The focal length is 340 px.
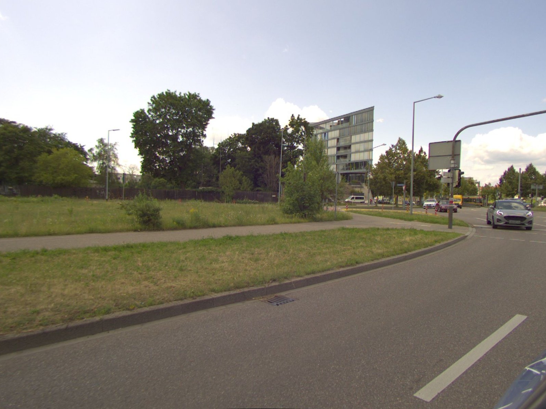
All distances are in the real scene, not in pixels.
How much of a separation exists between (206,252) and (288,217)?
10514 millimetres

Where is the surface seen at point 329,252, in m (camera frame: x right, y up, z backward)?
(1.44, -1.18, -8.67)

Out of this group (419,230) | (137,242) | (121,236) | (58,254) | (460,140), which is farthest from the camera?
(460,140)

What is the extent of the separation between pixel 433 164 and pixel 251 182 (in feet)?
136

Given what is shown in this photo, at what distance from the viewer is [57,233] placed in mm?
10339

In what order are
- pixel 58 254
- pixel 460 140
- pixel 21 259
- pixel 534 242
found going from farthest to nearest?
pixel 460 140
pixel 534 242
pixel 58 254
pixel 21 259

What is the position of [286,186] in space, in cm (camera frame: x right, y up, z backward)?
(75, 100, -1923)

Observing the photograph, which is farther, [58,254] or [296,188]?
[296,188]

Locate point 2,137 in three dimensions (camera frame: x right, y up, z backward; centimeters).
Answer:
(-4461, 1057, -5457)

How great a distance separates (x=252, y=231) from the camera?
1287 centimetres

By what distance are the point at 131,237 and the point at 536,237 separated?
634 inches

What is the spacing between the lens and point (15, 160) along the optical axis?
185 ft

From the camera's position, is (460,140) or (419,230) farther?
(460,140)

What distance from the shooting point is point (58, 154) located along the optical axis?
55.9m

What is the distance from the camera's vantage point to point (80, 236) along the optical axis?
10.3 meters

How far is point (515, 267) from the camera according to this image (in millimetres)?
7929

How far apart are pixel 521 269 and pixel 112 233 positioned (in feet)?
37.0

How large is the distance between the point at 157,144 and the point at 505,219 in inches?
2158

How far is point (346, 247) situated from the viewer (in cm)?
964

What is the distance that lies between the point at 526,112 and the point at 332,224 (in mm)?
10415

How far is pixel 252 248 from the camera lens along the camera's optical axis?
360 inches

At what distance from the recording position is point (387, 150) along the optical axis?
6816cm

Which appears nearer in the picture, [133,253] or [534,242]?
[133,253]
